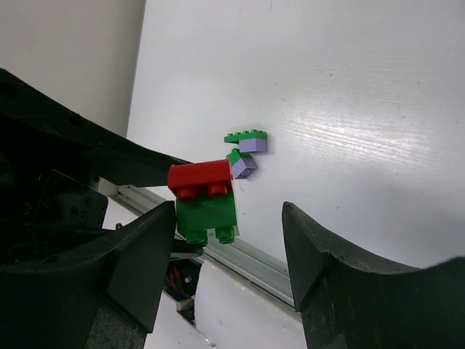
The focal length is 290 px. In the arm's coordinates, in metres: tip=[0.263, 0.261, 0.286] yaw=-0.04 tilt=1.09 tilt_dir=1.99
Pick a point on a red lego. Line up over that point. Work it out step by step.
Red lego: at (192, 179)
Going straight down, the gripper lands at: (230, 208)
Gap right in the image ≈ -0.011 m
Gap up in the image ≈ 0.015 m
Image right, in the arm's axes = (cos(yaw), sin(yaw)) = (cos(-0.04), sin(-0.04)) = (0.999, -0.040)
Image up, in the arm's axes = (-sin(yaw), cos(yaw)) = (0.040, 0.999)
Move = gap right × image right + gap up × image up = -0.011 × (0.999, -0.040) + 0.015 × (0.040, 0.999) = (-0.010, 0.015) m
Target = tip + move = (0.263, 0.261) + (-0.010, 0.015) = (0.253, 0.276) m
Length of the move = √((-0.010)² + 0.015²) = 0.018 m
Lined up to begin with (within 0.02 m)? 0.018 < 0.02, so yes
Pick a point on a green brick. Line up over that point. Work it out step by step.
Green brick: at (248, 134)
Going straight down, the gripper lands at: (230, 208)
Gap right in the image ≈ -0.174 m, ignoring height (the point only appears right of the landing spot because of the viewpoint)
Gap up in the image ≈ 0.090 m
Image right, in the arm's axes = (cos(yaw), sin(yaw)) = (cos(-0.04), sin(-0.04)) = (0.999, -0.040)
Image up, in the arm's axes = (-sin(yaw), cos(yaw)) = (0.040, 0.999)
Move = gap right × image right + gap up × image up = -0.174 × (0.999, -0.040) + 0.090 × (0.040, 0.999) = (-0.170, 0.097) m
Target = tip + move = (0.263, 0.261) + (-0.170, 0.097) = (0.093, 0.358) m
Length of the move = √((-0.170)² + 0.097²) = 0.196 m
Lined up to begin with (within 0.02 m)? 0.196 ≥ 0.02, so no
